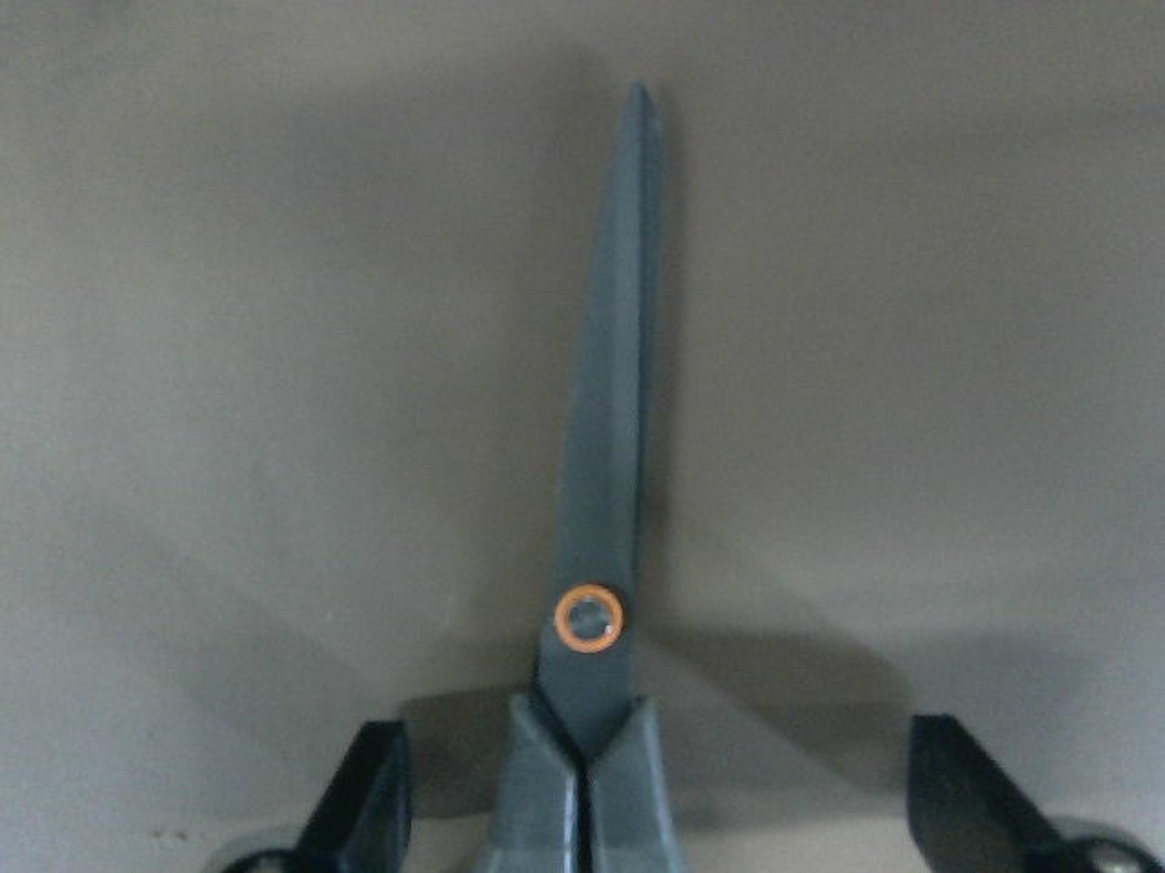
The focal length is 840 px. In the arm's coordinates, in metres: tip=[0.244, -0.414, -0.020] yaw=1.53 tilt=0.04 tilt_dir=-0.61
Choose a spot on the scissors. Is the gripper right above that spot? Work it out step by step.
Scissors: pixel (597, 548)
Going straight down, the gripper lands at: (652, 741)
Gap right in the picture ≈ -0.010 m
Gap up in the picture ≈ 0.045 m
Picture right, in the arm's axes = (cos(yaw), sin(yaw)) = (cos(1.53), sin(1.53)) = (0.041, 0.999)
Picture up, in the arm's axes = (-sin(yaw), cos(yaw)) = (-0.999, 0.041)
Move = gap right * picture right + gap up * picture up = -0.010 * (0.041, 0.999) + 0.045 * (-0.999, 0.041) = (-0.045, -0.008) m
New position = tip + move = (0.244, -0.414) + (-0.045, -0.008) = (0.199, -0.422) m
Distance to move = sqrt((-0.045)^2 + (-0.008)^2) = 0.046 m
Lined up (within 0.02 m)? 0.046 >= 0.02, so no
